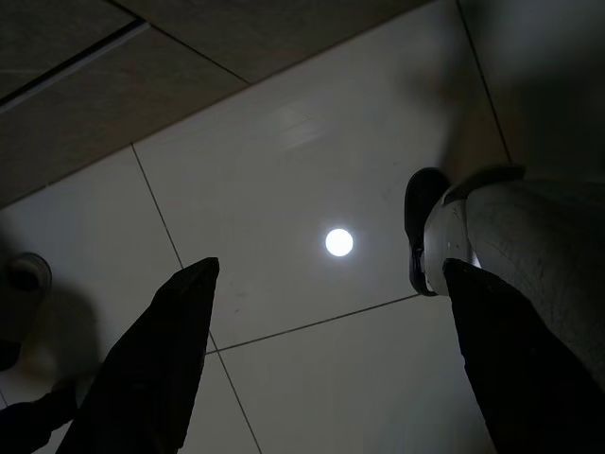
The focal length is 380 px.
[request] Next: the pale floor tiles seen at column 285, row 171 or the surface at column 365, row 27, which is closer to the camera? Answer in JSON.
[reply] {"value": "surface at column 365, row 27"}
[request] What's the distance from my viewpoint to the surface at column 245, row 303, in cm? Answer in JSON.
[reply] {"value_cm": 65.8}
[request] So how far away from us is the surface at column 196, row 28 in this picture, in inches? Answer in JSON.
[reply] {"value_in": 13.1}
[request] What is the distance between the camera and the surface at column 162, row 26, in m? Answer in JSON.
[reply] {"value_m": 0.309}
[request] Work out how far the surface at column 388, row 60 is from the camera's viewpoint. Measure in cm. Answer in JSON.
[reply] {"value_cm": 53.1}
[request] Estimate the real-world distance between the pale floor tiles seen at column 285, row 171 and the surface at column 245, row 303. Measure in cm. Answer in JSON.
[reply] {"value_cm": 24.1}
